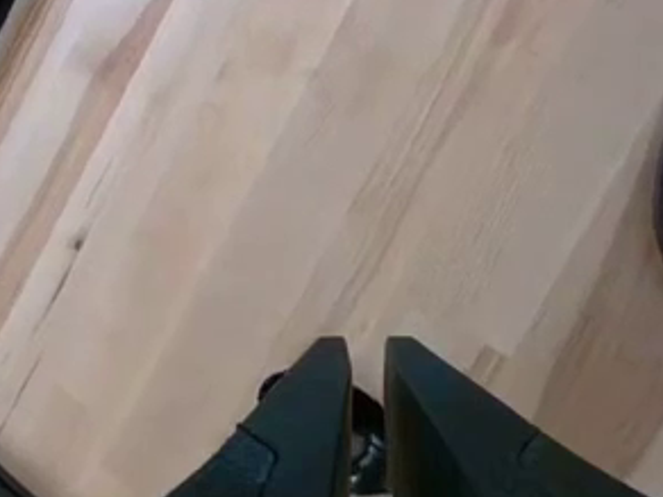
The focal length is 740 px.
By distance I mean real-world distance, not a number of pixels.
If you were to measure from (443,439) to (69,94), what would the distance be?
1.141 ft

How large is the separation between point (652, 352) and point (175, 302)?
20.2 cm

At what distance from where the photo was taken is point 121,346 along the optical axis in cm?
34.8

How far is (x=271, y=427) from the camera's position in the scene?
0.076 metres

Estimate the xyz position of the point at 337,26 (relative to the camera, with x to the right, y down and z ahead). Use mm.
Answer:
(2, -100, 330)

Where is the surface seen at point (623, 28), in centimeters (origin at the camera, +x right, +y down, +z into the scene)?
(11.3, -8.6, 28.9)

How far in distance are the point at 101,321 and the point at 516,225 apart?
7.86 inches

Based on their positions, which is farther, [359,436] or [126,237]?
[126,237]

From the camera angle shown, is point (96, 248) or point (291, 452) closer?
point (291, 452)

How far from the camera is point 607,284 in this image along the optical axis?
0.917ft

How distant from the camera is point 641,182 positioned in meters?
0.280

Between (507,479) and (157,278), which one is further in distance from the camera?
(157,278)

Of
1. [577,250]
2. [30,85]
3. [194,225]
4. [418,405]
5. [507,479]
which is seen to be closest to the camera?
[507,479]

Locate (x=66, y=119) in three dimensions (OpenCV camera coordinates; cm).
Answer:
(-13.7, -6.7, 37.5)

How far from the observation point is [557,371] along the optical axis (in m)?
0.282

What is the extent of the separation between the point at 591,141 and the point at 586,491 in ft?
0.804

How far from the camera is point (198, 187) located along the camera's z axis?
0.344 m

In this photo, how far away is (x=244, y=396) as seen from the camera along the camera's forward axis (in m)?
0.324

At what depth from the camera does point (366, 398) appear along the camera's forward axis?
0.975 feet

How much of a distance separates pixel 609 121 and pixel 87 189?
0.800 ft

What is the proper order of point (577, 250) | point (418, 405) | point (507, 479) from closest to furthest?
point (507, 479)
point (418, 405)
point (577, 250)

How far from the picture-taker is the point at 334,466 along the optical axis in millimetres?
72

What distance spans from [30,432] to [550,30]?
30.4 centimetres
